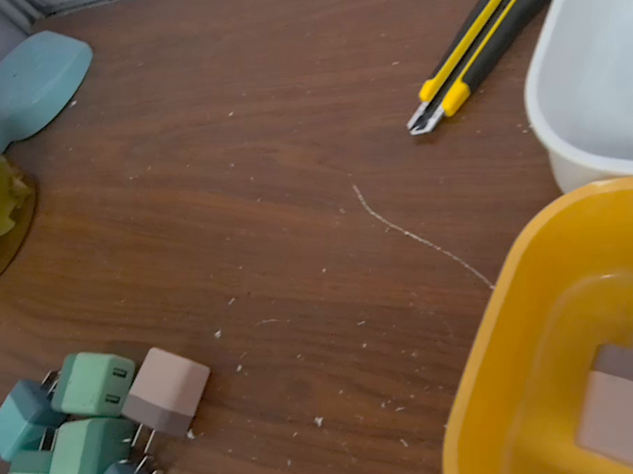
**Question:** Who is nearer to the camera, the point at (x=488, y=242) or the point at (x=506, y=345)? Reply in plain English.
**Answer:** Of the point at (x=488, y=242) and the point at (x=506, y=345), the lower depth value goes to the point at (x=506, y=345).

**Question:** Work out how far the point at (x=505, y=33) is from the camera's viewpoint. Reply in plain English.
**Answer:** From where the picture was taken, the point at (x=505, y=33) is about 0.34 m away.

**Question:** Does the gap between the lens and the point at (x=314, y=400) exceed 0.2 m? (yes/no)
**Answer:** yes

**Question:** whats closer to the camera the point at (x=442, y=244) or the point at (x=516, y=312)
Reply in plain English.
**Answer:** Between the point at (x=442, y=244) and the point at (x=516, y=312), the lens is nearest to the point at (x=516, y=312).

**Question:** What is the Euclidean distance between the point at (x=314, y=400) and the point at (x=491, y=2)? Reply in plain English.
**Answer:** Measured point to point, the point at (x=314, y=400) and the point at (x=491, y=2) are 0.29 m apart.

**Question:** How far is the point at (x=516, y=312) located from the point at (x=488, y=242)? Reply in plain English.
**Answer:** Measured in 3D, the distance from the point at (x=516, y=312) to the point at (x=488, y=242) is 0.08 m.

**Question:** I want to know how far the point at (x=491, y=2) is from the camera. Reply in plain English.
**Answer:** The estimated depth of the point at (x=491, y=2) from the camera is 0.35 m.

